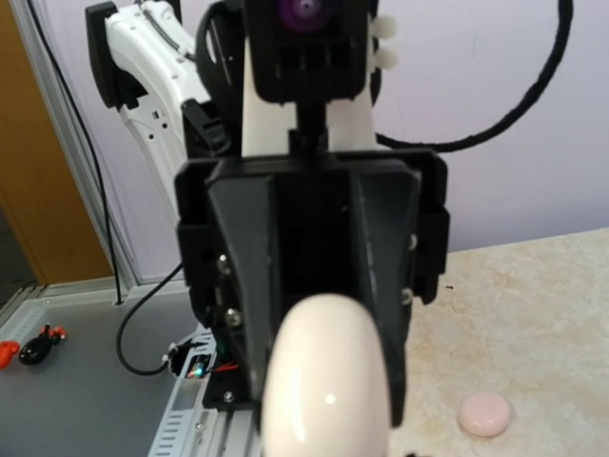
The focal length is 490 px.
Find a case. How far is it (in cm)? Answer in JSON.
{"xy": [328, 381], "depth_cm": 7.8}
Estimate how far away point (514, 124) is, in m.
0.672
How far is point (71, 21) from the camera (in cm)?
63.4
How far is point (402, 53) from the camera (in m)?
0.638
